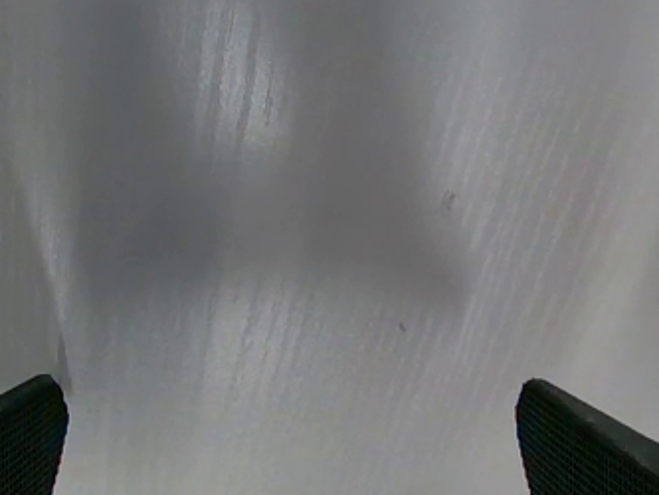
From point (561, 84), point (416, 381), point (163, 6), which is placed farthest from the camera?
point (416, 381)

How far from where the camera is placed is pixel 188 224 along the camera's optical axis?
143 mm

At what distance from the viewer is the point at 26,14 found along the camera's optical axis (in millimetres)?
121

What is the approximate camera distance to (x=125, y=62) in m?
0.13

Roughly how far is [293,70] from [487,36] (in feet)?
0.12

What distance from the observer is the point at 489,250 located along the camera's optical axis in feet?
0.53

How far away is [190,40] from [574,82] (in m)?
0.07

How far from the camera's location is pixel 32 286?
13.9 cm

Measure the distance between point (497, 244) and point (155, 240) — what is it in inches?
2.75

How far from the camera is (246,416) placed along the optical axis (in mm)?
164

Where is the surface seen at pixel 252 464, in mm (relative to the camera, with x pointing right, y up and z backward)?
(-17, -49, -170)

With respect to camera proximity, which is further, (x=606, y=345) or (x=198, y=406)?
(x=606, y=345)

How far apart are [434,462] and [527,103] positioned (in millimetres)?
87

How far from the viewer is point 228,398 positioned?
16.1 centimetres

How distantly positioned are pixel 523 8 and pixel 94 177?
0.268 ft

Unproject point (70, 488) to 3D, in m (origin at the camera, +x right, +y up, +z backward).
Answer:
(-0.055, -0.051, -0.160)

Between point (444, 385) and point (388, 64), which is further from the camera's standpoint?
point (444, 385)

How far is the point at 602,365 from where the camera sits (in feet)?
0.61

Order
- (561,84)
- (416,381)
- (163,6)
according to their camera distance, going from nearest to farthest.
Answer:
(163,6)
(561,84)
(416,381)

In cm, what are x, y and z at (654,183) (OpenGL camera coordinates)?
(6.8, 1.3, -16.6)

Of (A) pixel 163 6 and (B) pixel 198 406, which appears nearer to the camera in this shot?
(A) pixel 163 6

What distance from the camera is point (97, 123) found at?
13.1 cm
